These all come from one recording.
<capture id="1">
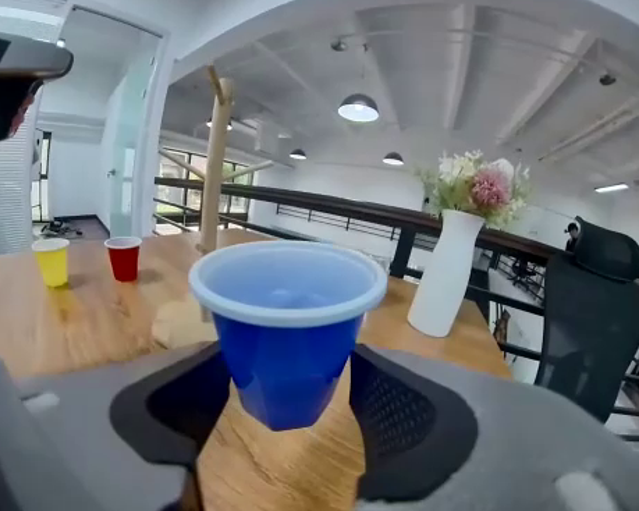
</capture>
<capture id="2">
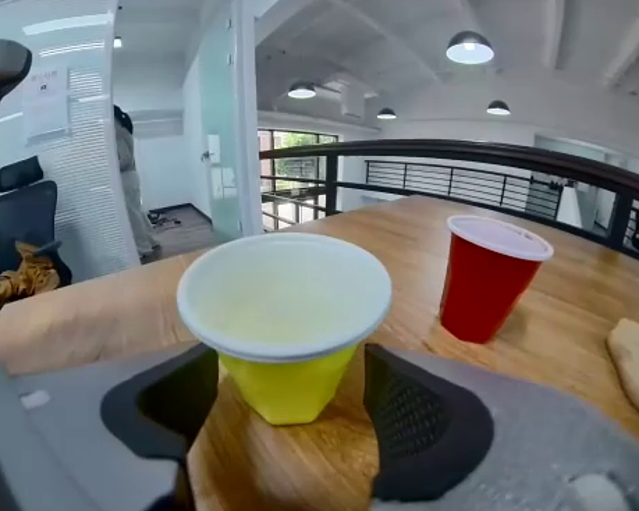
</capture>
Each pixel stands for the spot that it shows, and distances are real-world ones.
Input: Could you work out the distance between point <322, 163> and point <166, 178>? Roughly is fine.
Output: 15 feet
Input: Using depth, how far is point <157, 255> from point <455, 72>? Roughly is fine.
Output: 24 feet
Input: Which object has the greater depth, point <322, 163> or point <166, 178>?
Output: point <322, 163>
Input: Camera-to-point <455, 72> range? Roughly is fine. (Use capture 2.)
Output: 12 feet
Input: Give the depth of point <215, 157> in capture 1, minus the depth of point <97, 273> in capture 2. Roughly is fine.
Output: -3 feet
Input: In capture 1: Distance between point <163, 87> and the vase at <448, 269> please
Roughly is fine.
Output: 8 feet
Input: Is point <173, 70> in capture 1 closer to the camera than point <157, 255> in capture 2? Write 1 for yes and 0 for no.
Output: 1
